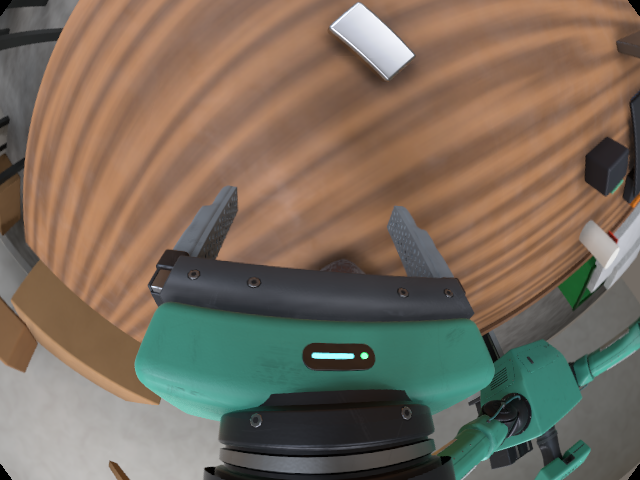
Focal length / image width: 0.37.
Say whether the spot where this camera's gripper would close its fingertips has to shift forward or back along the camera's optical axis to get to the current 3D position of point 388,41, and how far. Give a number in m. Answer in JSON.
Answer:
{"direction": "back", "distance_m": 0.026}

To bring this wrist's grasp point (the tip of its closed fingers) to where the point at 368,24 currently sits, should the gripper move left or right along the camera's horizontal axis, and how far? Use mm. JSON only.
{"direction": "right", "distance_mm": 41}

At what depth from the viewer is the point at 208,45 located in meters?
0.143

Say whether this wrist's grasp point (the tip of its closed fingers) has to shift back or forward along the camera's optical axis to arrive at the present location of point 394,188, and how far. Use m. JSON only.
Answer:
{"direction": "forward", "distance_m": 0.078}

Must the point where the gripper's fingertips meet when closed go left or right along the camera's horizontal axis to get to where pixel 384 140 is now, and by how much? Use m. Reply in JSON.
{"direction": "right", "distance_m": 0.065}

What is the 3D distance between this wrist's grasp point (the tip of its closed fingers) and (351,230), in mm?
118

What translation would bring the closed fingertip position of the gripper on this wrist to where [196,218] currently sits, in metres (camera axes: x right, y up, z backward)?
(-0.064, -0.012, 0.049)

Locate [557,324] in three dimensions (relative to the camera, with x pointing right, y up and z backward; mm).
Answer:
(4967, -1767, -2874)

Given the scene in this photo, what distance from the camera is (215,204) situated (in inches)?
5.00

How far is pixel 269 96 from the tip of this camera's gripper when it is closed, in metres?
0.115

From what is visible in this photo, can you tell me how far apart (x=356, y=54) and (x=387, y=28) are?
0.037 meters

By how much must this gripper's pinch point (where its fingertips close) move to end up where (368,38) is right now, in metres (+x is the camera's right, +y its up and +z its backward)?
(0.041, 0.138, 0.026)

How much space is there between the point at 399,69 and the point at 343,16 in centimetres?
6.5

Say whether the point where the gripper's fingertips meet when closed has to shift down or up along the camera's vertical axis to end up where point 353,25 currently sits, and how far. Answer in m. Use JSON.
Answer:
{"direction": "up", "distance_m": 0.146}

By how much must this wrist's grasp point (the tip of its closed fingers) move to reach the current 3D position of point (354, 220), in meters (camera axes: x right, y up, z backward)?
(0.042, -0.001, -0.102)

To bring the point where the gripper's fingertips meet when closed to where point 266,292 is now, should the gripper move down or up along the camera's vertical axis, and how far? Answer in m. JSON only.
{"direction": "down", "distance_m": 0.039}

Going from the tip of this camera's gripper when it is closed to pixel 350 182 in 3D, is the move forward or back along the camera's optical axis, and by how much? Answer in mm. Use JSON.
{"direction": "forward", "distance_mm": 74}

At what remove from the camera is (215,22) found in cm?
13.0

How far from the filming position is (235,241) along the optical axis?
0.913ft
